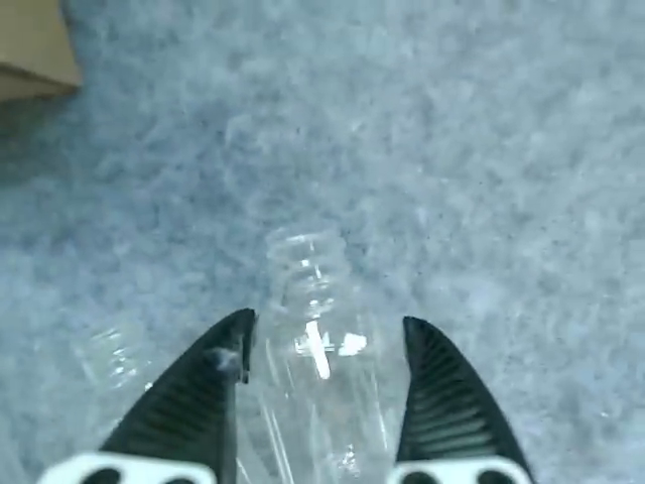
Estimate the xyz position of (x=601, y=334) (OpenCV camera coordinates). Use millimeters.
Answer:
(88, 30, 150)

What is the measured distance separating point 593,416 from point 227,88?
0.527 feet

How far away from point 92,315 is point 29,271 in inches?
0.88

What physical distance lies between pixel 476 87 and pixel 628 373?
108mm

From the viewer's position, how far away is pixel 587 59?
0.131m

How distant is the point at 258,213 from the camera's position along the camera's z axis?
138 millimetres

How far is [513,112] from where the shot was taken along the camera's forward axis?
134 millimetres

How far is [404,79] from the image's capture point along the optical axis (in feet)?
0.428

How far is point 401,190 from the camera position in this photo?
0.137 metres

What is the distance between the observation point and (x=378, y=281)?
5.66 inches

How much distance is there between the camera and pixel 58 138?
0.429 ft

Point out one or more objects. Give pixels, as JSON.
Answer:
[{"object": "clear bottle", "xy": [313, 387]}]

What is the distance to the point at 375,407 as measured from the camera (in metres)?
0.145

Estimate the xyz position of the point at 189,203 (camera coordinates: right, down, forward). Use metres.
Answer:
(-0.043, -0.012, 0.136)

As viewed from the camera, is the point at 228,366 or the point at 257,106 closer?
the point at 228,366

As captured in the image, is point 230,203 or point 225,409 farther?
point 230,203

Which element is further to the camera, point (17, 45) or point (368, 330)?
point (368, 330)

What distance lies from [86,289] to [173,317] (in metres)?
0.028
